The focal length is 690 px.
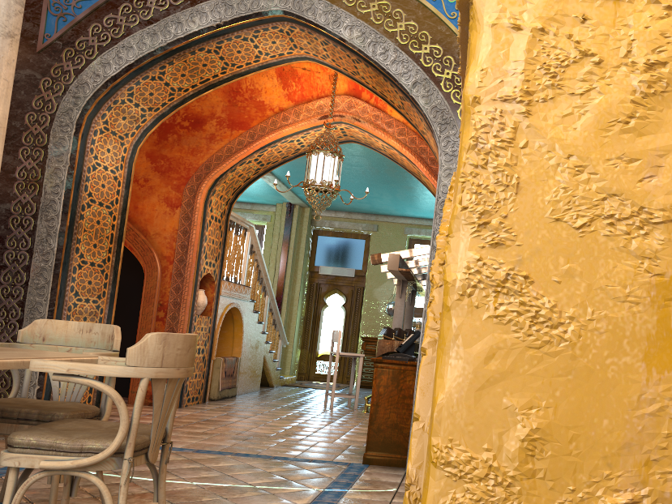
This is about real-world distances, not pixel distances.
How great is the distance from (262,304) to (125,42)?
7410mm

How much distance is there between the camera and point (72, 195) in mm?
7556

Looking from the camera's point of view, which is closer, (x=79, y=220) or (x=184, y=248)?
(x=79, y=220)

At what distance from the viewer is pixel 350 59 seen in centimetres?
762

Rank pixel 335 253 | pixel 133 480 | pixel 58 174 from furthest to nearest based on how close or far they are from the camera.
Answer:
pixel 335 253 → pixel 58 174 → pixel 133 480

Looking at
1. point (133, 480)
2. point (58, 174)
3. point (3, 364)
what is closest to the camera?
point (3, 364)

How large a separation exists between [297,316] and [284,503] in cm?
1287

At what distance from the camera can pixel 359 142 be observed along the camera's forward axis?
11438 mm

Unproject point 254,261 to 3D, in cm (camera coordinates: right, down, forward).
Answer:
(-149, 20, 1374)

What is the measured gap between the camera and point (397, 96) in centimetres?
752

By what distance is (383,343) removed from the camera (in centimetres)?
1116

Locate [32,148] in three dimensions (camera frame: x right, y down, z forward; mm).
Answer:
(-2931, -989, 7657)

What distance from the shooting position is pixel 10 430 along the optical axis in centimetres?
417

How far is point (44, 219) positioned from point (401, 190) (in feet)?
28.2

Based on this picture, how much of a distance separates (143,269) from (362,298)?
24.7 feet

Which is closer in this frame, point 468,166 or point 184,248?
point 468,166

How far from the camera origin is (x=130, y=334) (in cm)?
1149

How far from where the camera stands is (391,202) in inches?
642

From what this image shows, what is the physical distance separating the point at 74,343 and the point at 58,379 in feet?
5.37

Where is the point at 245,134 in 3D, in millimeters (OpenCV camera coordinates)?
(-1301, -1698, 10710)

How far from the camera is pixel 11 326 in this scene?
24.4 ft

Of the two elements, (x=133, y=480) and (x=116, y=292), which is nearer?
(x=133, y=480)

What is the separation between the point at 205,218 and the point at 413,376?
5180 mm
